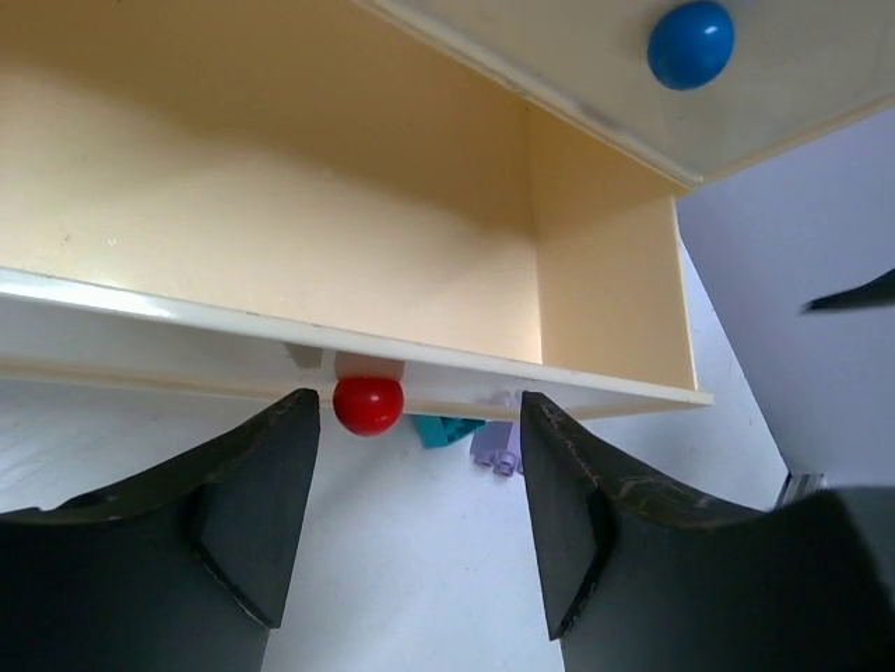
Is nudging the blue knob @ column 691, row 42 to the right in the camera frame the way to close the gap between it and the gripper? no
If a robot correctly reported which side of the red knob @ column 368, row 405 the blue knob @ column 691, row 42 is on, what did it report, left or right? right
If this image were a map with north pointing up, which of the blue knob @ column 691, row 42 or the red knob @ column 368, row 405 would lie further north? the blue knob
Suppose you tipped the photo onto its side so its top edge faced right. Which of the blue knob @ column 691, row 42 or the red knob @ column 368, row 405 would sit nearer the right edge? the blue knob
